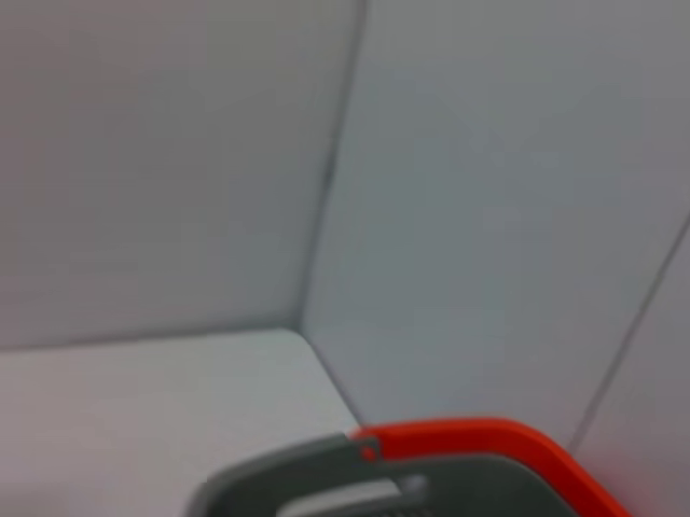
Identify the one closer to the camera: point (88, 320) or point (419, 184).
Point (419, 184)
Work out how far point (132, 226) is from the camera's viewpoint.
64.1 centimeters
How far is point (574, 131) from me, looking through this camera?
42.7 centimeters
How far away does point (109, 227) sit from the point where this was shot?
63.2 centimeters
If I'm looking through this camera, how far away is point (436, 191)?
54.8 centimeters
What depth does the camera see point (278, 40) at?
59.4 centimeters
